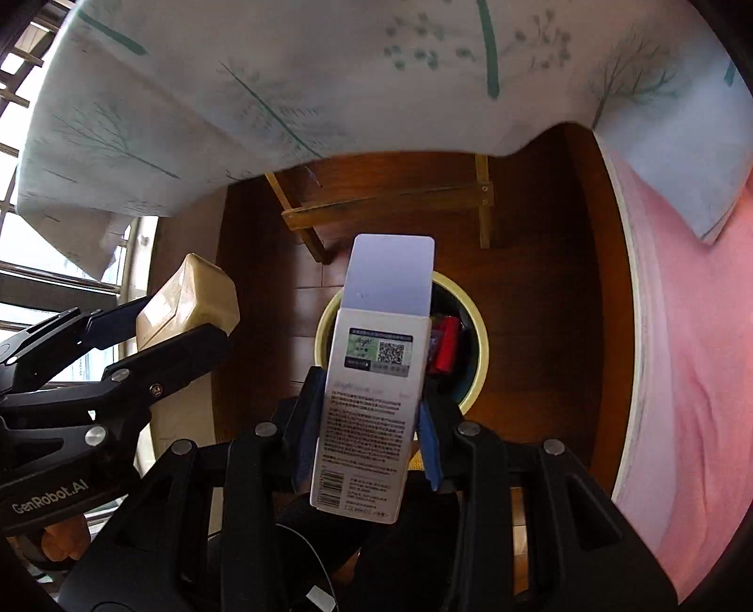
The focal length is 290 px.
Operator: Planning a pinch grasp on the tall white carton at (367, 400): how wide is it in centimeters?
Robot: 3.4cm
Operator: Estimate the camera's range to the tall white carton at (367, 400). [centimeters]
Robot: 9.3cm
